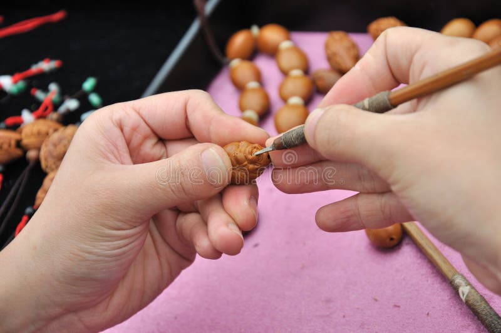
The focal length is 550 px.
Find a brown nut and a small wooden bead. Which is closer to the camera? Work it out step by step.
Brown nut: pixel (56, 148), depth ~ 32.8 cm
Small wooden bead: pixel (385, 236), depth ~ 27.9 cm
Depths: 27.9 < 32.8
Closer: small wooden bead
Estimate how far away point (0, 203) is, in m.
0.35
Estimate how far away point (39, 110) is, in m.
0.40
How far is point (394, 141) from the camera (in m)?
0.19
